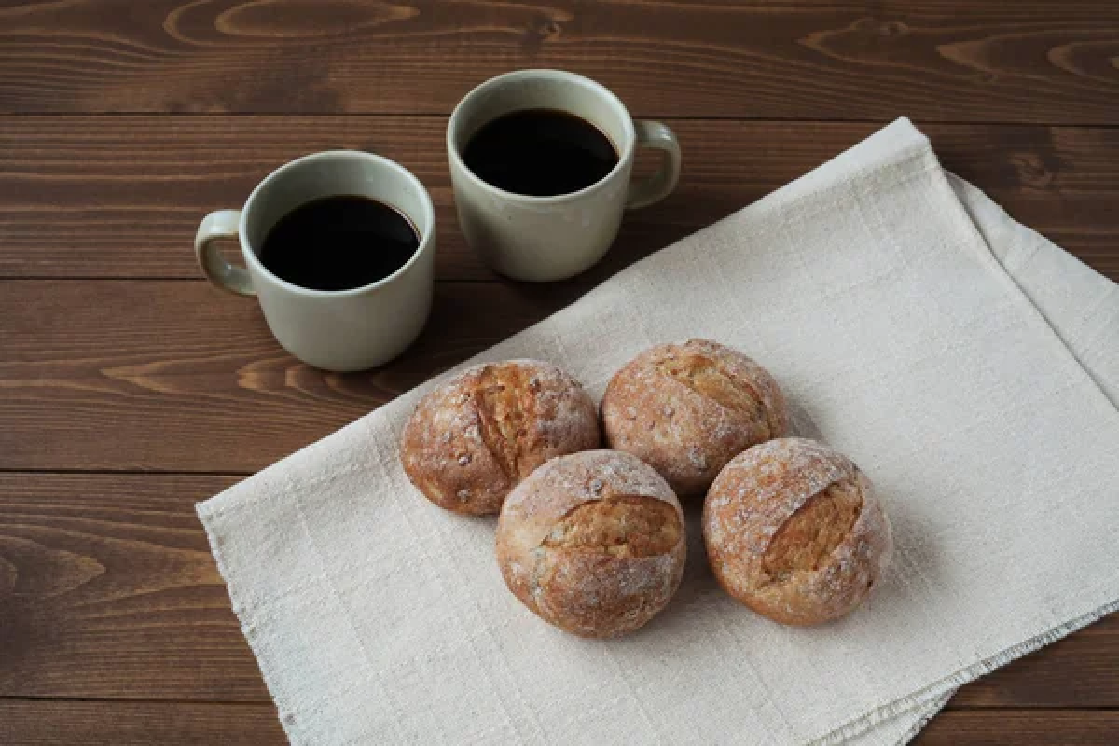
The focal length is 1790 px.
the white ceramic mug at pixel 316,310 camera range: 75.6 centimetres.
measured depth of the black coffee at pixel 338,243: 78.6 centimetres.
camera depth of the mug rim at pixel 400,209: 79.5 centimetres.
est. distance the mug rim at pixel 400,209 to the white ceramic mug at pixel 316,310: 6.8 centimetres.
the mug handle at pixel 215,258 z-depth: 78.8 centimetres.
